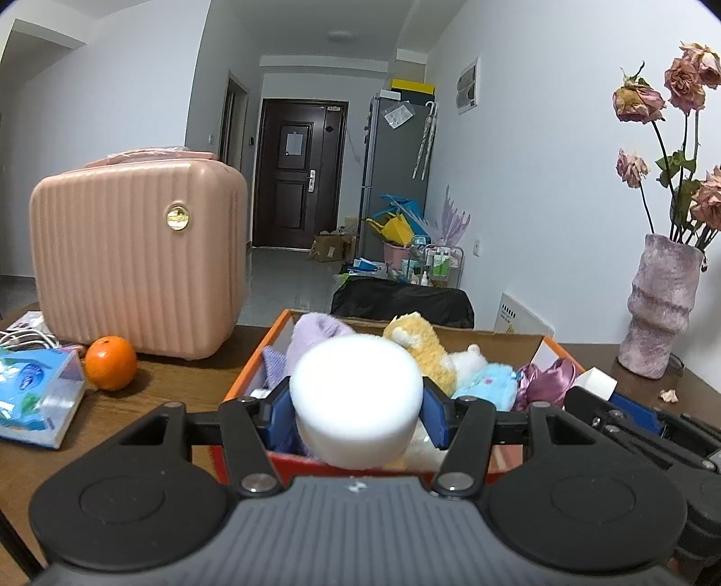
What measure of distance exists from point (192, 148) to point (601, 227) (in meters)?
2.717

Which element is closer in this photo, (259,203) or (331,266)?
(331,266)

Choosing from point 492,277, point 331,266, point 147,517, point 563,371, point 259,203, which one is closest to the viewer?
point 147,517

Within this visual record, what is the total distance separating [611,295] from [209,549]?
1.034 m

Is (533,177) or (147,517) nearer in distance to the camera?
(147,517)

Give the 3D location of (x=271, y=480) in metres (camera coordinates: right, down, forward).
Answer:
(-0.018, 0.037, 0.061)

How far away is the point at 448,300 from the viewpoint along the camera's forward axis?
113.9cm

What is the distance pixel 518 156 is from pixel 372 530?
158.6 centimetres

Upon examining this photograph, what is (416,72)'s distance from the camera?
9.667 ft

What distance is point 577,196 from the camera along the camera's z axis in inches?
36.01

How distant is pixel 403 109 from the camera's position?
2540 mm

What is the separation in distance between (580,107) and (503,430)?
1235 mm

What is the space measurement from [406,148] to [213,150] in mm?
1775

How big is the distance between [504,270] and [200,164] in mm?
1398

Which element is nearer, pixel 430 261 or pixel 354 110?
pixel 430 261

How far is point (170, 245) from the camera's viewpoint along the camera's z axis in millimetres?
310

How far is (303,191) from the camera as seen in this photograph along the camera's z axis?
14.336ft

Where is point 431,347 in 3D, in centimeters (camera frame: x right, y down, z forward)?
(7.3, 4.6, 33.1)

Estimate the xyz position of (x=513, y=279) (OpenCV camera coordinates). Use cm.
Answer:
(66.9, -9.8, 135.7)

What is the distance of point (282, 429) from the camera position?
11.6cm

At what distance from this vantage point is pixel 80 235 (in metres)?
0.289

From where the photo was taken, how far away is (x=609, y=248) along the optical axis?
2.522ft

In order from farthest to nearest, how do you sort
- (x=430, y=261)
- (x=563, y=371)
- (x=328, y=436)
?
(x=430, y=261), (x=563, y=371), (x=328, y=436)
